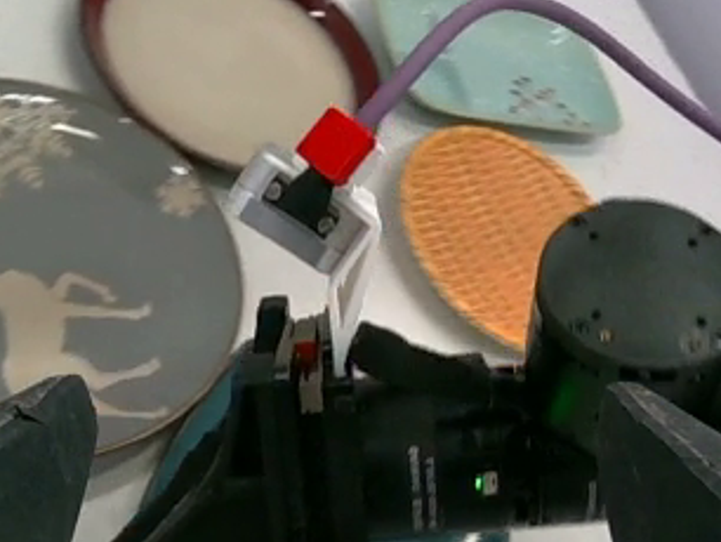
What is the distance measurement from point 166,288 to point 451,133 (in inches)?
9.64

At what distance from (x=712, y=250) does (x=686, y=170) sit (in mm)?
593

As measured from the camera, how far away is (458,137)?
0.647 meters

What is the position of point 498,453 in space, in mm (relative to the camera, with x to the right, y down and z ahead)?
(43, 57, 287)

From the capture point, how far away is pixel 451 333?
0.575 meters

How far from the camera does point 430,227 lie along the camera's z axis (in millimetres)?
596

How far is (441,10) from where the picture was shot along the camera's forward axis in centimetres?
72.6

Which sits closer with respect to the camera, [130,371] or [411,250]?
[130,371]

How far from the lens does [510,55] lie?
2.451 feet

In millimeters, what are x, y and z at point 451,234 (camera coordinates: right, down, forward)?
(59, -23, 604)

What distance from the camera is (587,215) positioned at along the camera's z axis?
257 mm

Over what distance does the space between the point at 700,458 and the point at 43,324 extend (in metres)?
0.402

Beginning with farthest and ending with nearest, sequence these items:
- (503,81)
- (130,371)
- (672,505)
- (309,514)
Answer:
(503,81) → (130,371) → (309,514) → (672,505)

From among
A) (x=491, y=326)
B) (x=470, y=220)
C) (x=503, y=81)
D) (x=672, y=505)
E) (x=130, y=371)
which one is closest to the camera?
(x=672, y=505)

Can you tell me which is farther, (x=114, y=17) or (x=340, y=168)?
(x=114, y=17)

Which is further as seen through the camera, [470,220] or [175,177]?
[470,220]

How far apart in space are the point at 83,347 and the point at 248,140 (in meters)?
0.184

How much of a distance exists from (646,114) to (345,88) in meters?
0.320

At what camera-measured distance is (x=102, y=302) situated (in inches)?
18.68

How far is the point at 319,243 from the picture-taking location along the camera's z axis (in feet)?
0.943

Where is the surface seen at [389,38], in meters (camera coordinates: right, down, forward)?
(0.022, -0.167, 0.672)

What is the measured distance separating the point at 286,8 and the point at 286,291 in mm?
229

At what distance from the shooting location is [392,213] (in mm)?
605
